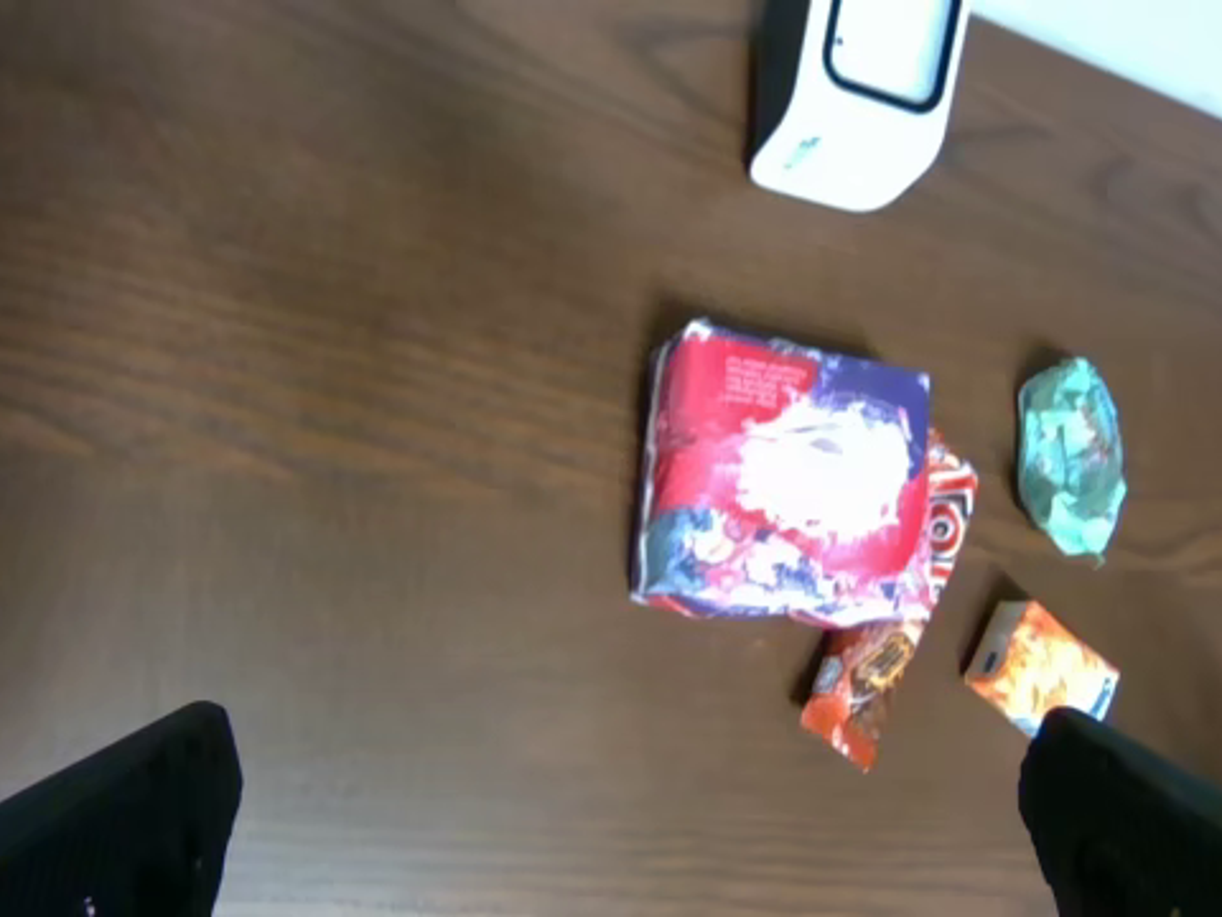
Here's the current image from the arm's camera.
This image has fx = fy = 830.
If the picture were flipped upside down, would the red snack packet at column 869, row 650 be above the teal packet at column 1073, row 485? Answer in JSON.
Answer: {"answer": "yes"}
If a person has spotted the red snack packet at column 869, row 650, is looking leftward in the picture the right advice for finding the teal packet at column 1073, row 485? Answer in JSON.
Answer: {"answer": "no"}
For a person facing the camera, which one is on their left, the red snack packet at column 869, row 650 or the teal packet at column 1073, row 485? Answer in JSON.
Answer: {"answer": "the teal packet"}
Treated as a south-up map, would the teal packet at column 1073, row 485 lie to the south of the red snack packet at column 869, row 650? Answer in JSON.
Answer: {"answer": "yes"}
